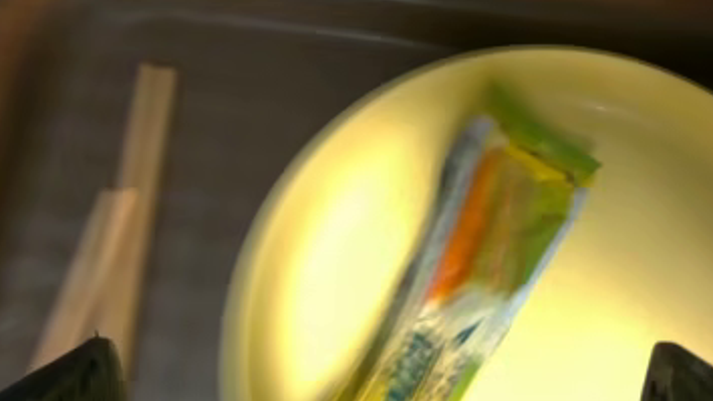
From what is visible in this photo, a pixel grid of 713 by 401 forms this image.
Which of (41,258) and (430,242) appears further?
(41,258)

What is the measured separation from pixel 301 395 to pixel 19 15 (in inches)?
7.64

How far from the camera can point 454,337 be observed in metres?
0.205

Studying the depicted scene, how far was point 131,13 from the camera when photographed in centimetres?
25.8

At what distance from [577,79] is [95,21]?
7.33 inches

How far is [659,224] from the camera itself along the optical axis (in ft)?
0.675

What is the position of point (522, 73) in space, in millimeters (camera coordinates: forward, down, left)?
(211, -42, -55)

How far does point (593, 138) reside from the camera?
0.210 metres

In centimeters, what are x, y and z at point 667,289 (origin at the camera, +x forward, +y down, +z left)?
(20.6, 2.8, -9.9)

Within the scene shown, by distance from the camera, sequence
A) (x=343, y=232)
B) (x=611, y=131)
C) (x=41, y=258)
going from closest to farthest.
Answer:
1. (x=611, y=131)
2. (x=343, y=232)
3. (x=41, y=258)

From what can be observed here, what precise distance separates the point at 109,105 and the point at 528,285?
0.559 feet

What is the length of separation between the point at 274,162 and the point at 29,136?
3.96 inches

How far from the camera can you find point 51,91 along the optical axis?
260 mm

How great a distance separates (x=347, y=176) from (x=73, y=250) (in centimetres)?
10.9

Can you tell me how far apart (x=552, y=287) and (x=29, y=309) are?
7.42 inches

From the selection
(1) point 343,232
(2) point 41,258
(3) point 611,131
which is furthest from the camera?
(2) point 41,258

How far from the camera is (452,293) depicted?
207mm

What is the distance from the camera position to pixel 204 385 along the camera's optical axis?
232 mm

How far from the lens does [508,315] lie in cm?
20.8

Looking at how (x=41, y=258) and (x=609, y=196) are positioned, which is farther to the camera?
(x=41, y=258)

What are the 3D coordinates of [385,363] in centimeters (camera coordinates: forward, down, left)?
(21.1, 5.2, -1.0)

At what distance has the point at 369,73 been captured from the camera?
23.9 cm
